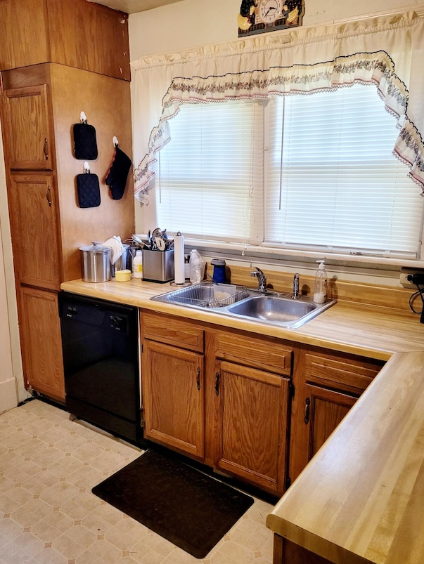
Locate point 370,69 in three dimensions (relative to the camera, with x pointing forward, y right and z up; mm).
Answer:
(2029, 730, 979)

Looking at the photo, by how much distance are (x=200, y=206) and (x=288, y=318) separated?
947 mm

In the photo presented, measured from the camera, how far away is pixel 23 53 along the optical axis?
257 cm

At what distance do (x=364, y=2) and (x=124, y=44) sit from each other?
154 centimetres

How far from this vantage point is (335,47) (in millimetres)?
2108

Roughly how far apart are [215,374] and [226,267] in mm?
774

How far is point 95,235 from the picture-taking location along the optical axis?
2914 mm

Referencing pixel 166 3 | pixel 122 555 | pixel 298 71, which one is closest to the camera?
pixel 122 555

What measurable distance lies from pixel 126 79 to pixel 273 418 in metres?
2.31

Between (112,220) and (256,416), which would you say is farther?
(112,220)

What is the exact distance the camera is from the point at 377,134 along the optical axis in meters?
2.13

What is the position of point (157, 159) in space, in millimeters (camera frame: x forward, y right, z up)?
(2912, -355, 807)

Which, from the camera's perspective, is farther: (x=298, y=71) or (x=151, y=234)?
(x=151, y=234)

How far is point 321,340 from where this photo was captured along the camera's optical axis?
5.98 feet

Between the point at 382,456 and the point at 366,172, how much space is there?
154 cm

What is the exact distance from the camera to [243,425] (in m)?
2.14

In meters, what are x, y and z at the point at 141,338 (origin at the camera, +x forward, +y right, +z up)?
(2.44, -0.38, -0.31)

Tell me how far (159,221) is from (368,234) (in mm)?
1413

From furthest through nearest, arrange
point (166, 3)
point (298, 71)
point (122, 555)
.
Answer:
1. point (166, 3)
2. point (298, 71)
3. point (122, 555)

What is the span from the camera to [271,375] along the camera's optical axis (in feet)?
6.60

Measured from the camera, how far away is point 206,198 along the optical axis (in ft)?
9.22

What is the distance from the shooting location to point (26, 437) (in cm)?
271

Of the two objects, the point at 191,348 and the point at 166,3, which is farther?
the point at 166,3
